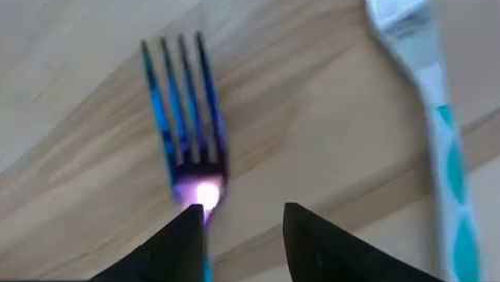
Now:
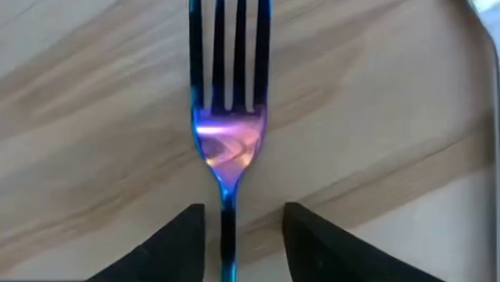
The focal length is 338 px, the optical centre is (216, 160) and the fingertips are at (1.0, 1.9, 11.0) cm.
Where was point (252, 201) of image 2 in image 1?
[226, 235]
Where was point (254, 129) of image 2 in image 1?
[219, 175]
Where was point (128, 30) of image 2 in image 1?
[112, 107]
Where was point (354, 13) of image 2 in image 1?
[293, 72]
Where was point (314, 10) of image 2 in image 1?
[258, 75]
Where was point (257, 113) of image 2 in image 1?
[221, 163]
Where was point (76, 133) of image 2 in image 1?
[84, 190]
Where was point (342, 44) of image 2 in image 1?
[286, 99]
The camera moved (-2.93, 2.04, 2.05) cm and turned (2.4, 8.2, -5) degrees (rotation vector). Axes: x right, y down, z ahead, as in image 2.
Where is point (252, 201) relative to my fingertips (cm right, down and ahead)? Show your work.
In image 1: (226, 235)
Lens distortion: small
With the camera's turn undone = (226, 235) rotated by (-2.4, -8.2, 5) degrees = (170, 249)
Parallax in x = 170 − 252 = -82 px
Pixels from centre = 170 − 216 = -46 px
Depth = (focal length × move right − pixels from centre × move ahead) ÷ parallax = (338 × (-2.93) − (-46) × 2.05) ÷ (-82) = (-990.34 − (-94.3)) ÷ (-82) = -896.04 ÷ (-82) = 10.9 cm
Right of the camera = (x − centre x) × depth ÷ focal length = (252 − 216) × 10.9 ÷ 338 = 1.2 cm
Down from the camera = (y − centre y) × depth ÷ focal length = (201 − 160) × 10.9 ÷ 338 = 1.3 cm
Offset = (right, down, depth) − fingertips = (1.2, 1.3, 10.9) − (1.0, 1.9, 11.0) = (0.2, -0.6, -0.1) cm
Between the fingers? yes
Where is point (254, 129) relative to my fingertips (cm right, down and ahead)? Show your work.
In image 1: (219, 175)
Lens distortion: small
With the camera's turn undone = (219, 175) rotated by (-2.4, -8.2, 5) degrees = (168, 188)
Parallax in x = 168 − 254 = -86 px
Pixels from centre = 168 − 216 = -48 px
Depth = (focal length × move right − pixels from centre × move ahead) ÷ parallax = (338 × (-2.93) − (-48) × 2.05) ÷ (-86) = (-990.34 − (-98.4)) ÷ (-86) = -891.94 ÷ (-86) = 10.4 cm
Right of the camera = (x − centre x) × depth ÷ focal length = (254 − 216) × 10.4 ÷ 338 = 1.2 cm
Down from the camera = (y − centre y) × depth ÷ focal length = (129 − 160) × 10.4 ÷ 338 = -1.0 cm
Offset = (right, down, depth) − fingertips = (1.2, -1.0, 10.4) − (1.0, 1.9, 11.0) = (0.2, -2.9, -0.6) cm
Between the fingers? no
